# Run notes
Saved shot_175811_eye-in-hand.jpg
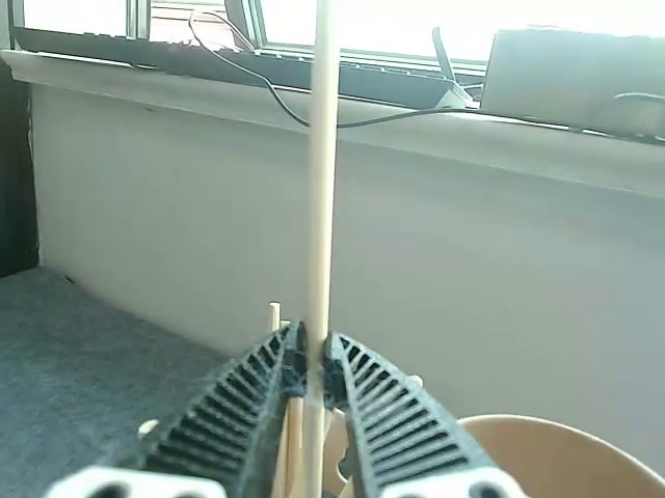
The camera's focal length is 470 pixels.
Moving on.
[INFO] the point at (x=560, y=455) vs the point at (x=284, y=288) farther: The point at (x=284, y=288).
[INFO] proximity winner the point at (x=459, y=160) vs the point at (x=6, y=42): The point at (x=459, y=160).
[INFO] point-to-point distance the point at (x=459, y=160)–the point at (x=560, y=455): 23.6 cm.
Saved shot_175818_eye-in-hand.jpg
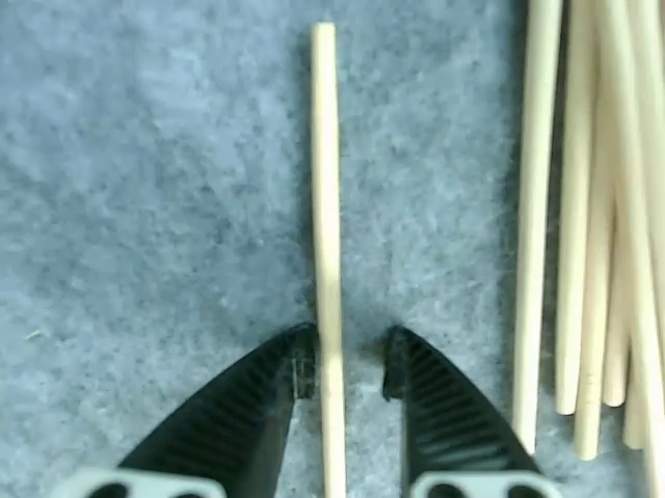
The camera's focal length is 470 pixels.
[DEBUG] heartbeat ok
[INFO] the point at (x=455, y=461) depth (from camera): 8.1 cm.
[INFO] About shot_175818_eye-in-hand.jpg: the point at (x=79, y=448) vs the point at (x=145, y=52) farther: The point at (x=79, y=448).
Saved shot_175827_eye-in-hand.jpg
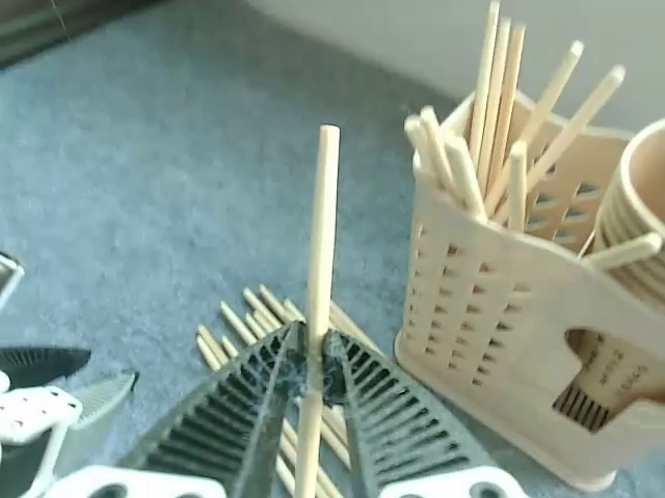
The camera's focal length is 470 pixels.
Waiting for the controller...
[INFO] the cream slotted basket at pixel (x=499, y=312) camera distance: 21.1 cm.
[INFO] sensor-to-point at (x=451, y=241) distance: 20.0 cm.
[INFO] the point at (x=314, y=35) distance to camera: 56.9 cm.
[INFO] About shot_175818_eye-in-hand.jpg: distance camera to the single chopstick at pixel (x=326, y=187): 10.3 cm.
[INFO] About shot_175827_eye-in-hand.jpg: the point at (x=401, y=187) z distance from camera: 41.5 cm.
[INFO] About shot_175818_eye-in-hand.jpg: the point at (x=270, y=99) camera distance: 10.0 cm.
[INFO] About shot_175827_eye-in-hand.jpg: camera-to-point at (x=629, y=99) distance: 38.0 cm.
